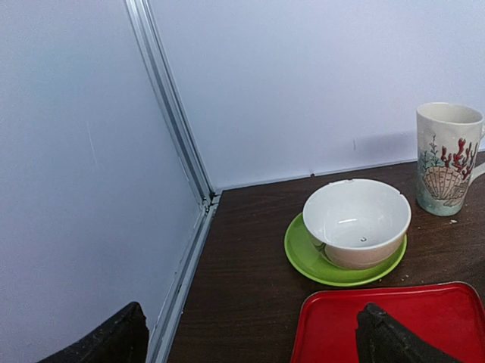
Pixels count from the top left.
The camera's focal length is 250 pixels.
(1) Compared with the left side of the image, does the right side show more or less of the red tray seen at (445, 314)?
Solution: more
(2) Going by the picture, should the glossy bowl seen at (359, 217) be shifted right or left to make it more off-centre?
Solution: right
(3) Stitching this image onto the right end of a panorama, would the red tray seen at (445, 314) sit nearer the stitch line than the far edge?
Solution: no
